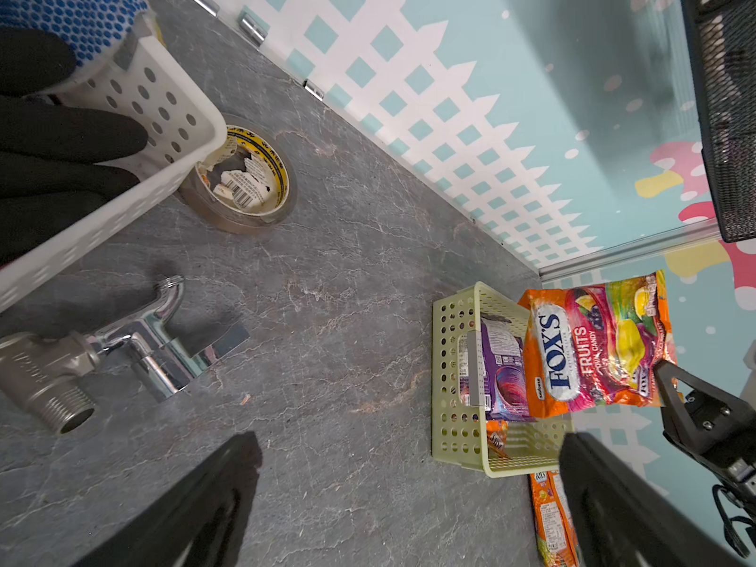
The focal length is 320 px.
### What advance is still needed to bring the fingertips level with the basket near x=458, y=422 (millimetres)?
Around 197 mm to go.

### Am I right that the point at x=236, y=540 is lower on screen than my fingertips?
Yes.

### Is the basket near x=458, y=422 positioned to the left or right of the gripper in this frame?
Right, I think.

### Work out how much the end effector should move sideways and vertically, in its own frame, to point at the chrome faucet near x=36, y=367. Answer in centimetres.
Move the gripper 18.6 cm to the left and 2.4 cm down.

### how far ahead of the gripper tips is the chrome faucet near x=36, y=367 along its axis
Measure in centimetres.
I'd say 6.1 cm.

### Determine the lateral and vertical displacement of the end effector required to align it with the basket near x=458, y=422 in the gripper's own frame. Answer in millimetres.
The in-plane displacement from the gripper axis to the basket near x=458, y=422 amounts to 64 mm to the right and 225 mm down.

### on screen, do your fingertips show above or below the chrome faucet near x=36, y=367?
The fingertips appear below the chrome faucet near x=36, y=367 in the picture.

